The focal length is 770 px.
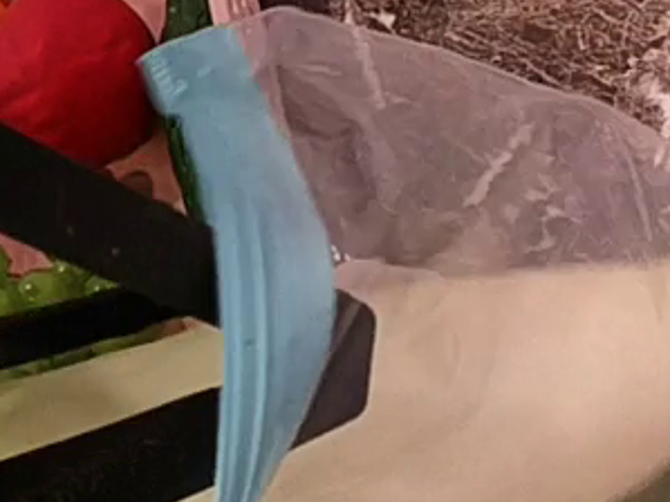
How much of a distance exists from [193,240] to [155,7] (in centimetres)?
29.0

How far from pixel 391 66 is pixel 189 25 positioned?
0.265 feet

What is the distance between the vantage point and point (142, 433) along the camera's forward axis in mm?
89

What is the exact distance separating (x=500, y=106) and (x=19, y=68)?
181 millimetres

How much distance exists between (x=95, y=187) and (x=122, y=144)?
0.221 meters

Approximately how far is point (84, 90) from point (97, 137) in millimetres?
20

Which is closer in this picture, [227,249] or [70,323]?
[227,249]

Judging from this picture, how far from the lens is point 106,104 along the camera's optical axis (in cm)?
27.5

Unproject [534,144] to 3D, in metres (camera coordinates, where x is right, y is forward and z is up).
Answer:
(0.073, 0.274, 0.038)

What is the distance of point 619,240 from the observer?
0.832 feet

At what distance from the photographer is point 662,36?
272 mm

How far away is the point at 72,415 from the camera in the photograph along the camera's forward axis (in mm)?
119

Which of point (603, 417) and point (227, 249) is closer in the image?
point (227, 249)

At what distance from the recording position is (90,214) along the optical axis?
80 millimetres

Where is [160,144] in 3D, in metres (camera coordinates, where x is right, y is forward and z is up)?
(-0.074, 0.317, 0.045)

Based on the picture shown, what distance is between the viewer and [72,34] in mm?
266

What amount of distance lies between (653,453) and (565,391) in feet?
0.121

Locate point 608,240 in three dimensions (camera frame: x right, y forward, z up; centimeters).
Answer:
(9.5, 25.5, 0.3)

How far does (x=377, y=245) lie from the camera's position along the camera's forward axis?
27.4cm

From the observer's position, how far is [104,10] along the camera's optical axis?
276 millimetres
